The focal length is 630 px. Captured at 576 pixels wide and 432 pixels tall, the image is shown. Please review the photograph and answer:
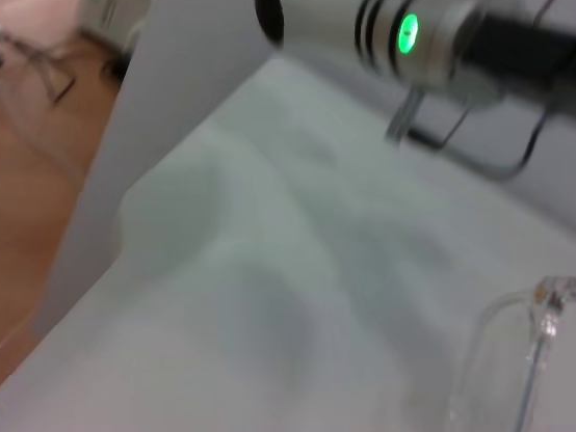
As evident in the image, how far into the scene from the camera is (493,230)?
2.134 feet

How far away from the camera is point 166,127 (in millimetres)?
857

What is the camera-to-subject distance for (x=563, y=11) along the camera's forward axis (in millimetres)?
653

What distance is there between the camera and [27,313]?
129.2 cm

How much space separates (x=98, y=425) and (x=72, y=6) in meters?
2.31

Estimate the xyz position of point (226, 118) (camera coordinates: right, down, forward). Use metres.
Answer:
(-0.052, -0.082, 0.533)

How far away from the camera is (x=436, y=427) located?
37.8 centimetres

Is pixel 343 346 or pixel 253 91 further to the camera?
pixel 253 91

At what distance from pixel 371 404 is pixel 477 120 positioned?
0.46m

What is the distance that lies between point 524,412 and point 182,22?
1.911ft

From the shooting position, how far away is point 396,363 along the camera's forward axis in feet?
1.32

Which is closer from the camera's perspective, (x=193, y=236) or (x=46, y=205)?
(x=193, y=236)

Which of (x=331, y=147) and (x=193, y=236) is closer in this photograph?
(x=193, y=236)

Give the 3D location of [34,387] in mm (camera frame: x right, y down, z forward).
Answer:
(-106, 72, 268)

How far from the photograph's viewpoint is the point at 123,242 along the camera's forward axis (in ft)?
1.18

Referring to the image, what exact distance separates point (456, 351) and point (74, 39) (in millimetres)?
1998

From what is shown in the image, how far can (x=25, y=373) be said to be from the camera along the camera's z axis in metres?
0.27

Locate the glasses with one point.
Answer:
(529, 351)
